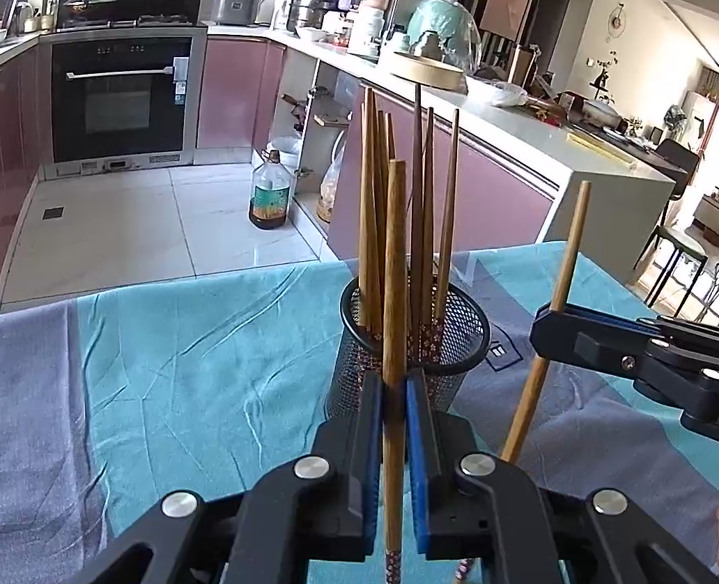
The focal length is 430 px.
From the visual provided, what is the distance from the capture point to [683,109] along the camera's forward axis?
4562mm

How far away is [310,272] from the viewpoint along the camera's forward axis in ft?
1.25

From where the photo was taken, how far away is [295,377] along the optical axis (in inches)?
11.52

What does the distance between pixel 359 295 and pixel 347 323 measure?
0.89 inches

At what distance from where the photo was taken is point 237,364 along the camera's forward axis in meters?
0.29

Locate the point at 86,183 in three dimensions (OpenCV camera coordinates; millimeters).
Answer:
(-1360, -512, 1757)

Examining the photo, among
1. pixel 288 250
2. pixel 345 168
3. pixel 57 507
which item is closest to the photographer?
pixel 57 507

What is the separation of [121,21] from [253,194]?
1164 millimetres

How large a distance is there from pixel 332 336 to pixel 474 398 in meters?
0.12

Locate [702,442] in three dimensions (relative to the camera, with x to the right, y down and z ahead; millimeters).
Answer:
(318, 148, 289)

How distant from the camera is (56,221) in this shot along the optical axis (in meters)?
1.47

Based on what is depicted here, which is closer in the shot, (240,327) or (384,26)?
(240,327)

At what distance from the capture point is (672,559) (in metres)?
0.04

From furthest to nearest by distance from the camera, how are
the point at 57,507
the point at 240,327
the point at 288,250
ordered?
the point at 288,250
the point at 240,327
the point at 57,507

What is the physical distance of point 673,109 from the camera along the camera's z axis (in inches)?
176.84

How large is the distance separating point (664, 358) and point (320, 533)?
114 millimetres

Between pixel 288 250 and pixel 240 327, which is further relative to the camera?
pixel 288 250

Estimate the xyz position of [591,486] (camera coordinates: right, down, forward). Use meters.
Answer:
(0.162, 0.141, 0.250)

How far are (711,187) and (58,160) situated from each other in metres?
5.91

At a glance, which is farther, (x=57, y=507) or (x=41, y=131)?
(x=41, y=131)

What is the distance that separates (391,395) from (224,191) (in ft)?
6.57

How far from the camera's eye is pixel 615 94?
393.0 centimetres

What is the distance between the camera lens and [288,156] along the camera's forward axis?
1772 millimetres
